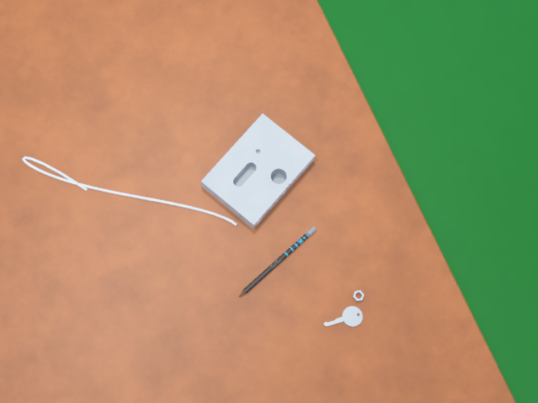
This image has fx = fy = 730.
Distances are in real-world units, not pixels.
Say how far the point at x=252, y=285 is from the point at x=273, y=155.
17.9 cm
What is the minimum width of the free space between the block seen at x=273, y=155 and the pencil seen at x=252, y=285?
5.2 cm
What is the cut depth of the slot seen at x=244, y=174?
1.7 cm
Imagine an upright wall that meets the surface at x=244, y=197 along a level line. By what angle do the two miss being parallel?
90°
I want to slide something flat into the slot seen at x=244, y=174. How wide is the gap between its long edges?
1.5 cm
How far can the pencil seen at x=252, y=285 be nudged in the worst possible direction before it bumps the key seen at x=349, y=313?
9.7 cm
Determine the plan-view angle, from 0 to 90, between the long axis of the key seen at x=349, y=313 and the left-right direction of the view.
34°
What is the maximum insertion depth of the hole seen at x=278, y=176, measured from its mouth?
2.1 cm
